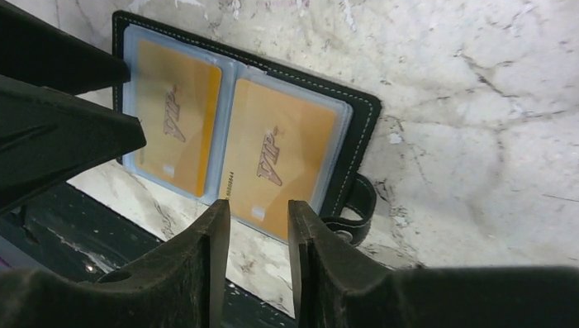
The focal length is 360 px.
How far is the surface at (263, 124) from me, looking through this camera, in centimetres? 18.5
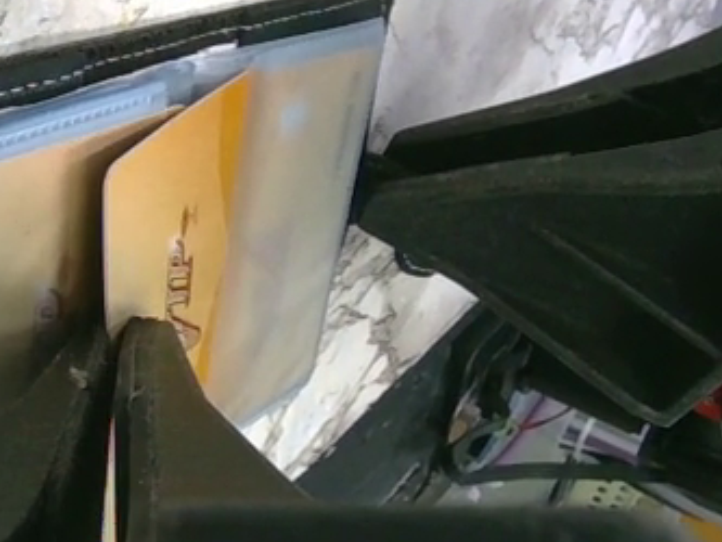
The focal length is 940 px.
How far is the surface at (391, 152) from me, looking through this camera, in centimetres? 23.5
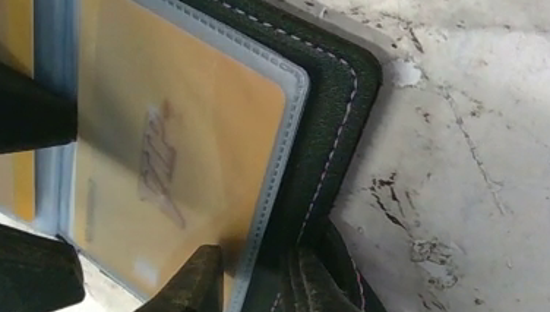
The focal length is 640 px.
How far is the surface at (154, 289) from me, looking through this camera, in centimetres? 17.5
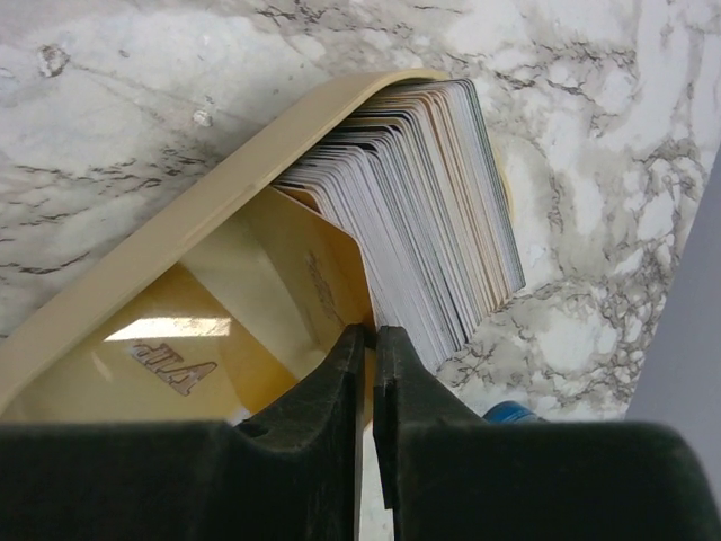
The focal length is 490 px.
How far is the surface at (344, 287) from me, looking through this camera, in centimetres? 14.7
